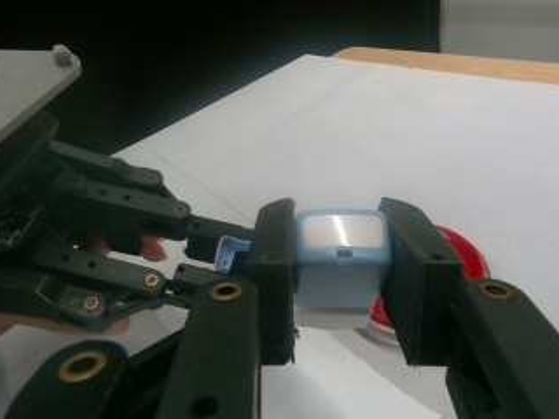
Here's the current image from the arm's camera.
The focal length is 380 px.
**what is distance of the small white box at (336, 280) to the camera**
8.8 cm

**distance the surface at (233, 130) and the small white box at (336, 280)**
38.2 cm

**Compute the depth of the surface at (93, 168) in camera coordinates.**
17.5 cm

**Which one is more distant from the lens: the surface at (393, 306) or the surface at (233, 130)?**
The surface at (233, 130)

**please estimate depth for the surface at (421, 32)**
112.2 cm

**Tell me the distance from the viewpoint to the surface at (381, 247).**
8.5 cm

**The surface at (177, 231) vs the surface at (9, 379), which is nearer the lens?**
The surface at (177, 231)

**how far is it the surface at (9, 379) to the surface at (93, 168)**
16.8 cm

